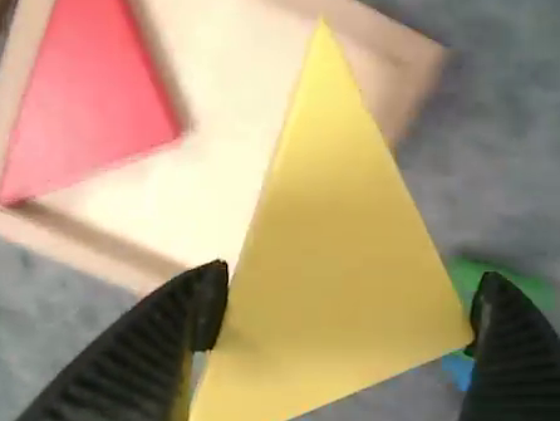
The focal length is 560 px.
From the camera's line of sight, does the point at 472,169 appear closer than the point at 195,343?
No

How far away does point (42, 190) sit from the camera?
0.20m

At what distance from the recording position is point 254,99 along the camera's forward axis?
0.616 ft

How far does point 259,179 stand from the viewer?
198 mm

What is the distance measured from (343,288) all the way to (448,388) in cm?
14.4

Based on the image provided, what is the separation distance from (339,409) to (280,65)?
14.0 centimetres

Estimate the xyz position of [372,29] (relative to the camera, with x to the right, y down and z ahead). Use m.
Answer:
(0.029, -0.056, 0.173)

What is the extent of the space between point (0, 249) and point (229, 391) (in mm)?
132

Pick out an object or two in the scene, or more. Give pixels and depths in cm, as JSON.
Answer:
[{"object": "yellow triangle", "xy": [325, 241], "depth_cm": 10.5}]

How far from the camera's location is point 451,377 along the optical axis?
0.23m

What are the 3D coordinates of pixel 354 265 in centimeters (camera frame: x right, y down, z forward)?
(1.4, 1.0, 10.7)

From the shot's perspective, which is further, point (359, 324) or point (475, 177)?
point (475, 177)

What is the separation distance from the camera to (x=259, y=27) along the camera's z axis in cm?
17.9

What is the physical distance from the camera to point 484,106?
0.19 meters

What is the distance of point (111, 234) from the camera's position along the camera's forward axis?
0.21 metres

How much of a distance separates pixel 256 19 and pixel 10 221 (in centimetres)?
10.9

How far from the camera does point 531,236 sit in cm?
20.7

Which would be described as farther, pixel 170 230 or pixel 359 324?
pixel 170 230
